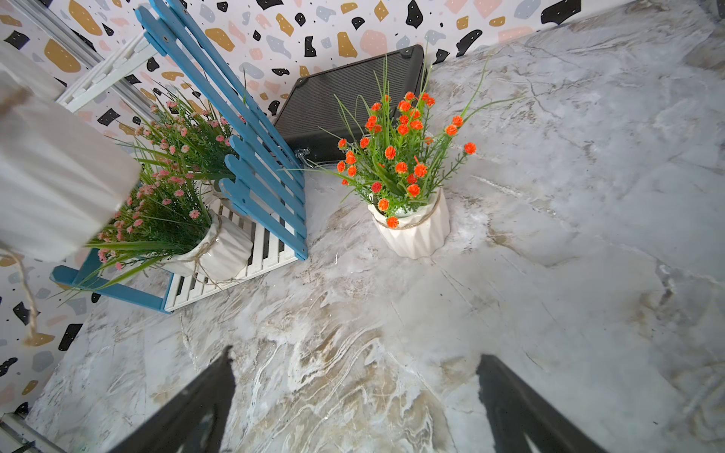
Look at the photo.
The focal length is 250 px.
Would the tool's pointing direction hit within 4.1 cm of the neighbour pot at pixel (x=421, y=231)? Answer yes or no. no
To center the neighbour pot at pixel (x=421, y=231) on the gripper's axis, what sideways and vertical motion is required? 6.9 cm right, 4.5 cm down
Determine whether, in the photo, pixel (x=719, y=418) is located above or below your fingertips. below
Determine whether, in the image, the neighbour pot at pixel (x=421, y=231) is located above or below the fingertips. above
